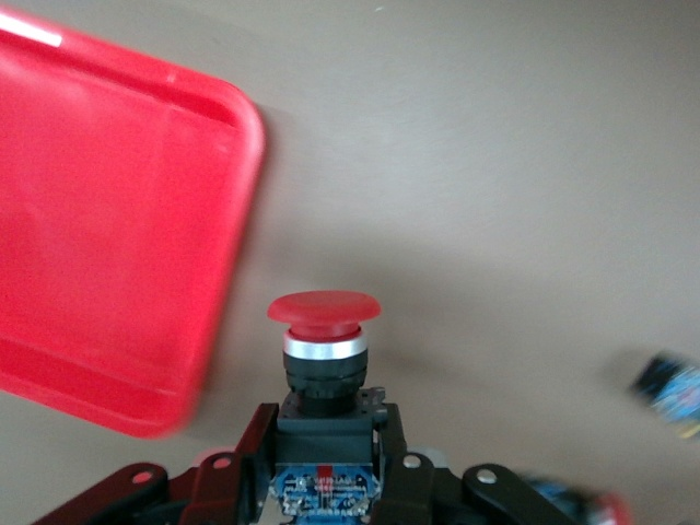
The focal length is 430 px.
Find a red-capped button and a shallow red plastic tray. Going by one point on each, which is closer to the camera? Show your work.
Red-capped button: at (322, 316), depth ~ 13.8 cm
Shallow red plastic tray: at (132, 152), depth ~ 31.0 cm
Compare the depths: 13.8 < 31.0
Answer: red-capped button
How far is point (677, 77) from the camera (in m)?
0.270
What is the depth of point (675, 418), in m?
0.279
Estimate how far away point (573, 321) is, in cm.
30.0
